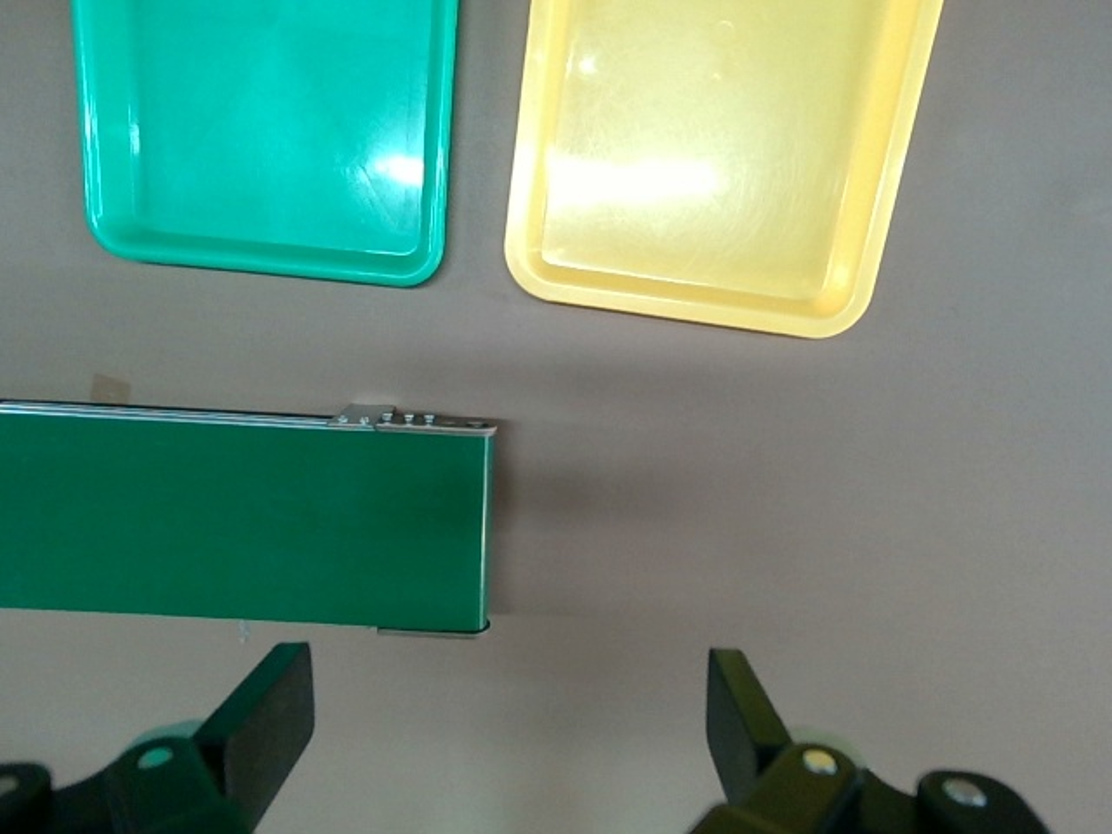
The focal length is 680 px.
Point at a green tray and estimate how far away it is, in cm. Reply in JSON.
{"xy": [264, 134], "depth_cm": 47.8}
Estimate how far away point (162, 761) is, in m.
0.104
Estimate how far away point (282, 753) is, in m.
0.134
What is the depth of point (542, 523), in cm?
54.7
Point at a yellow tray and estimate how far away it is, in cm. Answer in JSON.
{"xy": [708, 164], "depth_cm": 48.4}
